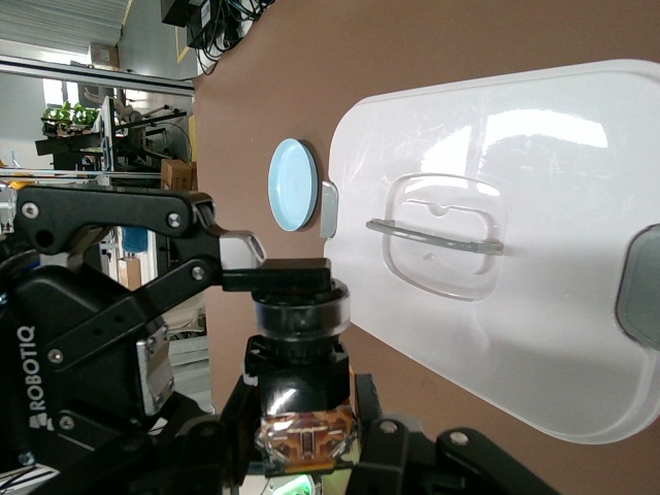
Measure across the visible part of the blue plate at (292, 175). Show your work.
Physical size ≈ 18.3 cm
Opposite edges: (293, 139), (293, 230)
Size in pixels = 230 - 139 = 91 px
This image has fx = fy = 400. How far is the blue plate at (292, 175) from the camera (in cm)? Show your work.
Depth = focal length × physical size / size in pixels = 400 × 18.3 / 91 = 80.4 cm
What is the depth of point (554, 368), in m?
0.258
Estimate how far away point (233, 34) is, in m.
1.012
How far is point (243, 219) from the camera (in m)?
1.075
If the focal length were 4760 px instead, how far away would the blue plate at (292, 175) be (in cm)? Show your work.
Depth = focal length × physical size / size in pixels = 4760 × 18.3 / 91 = 957.2 cm
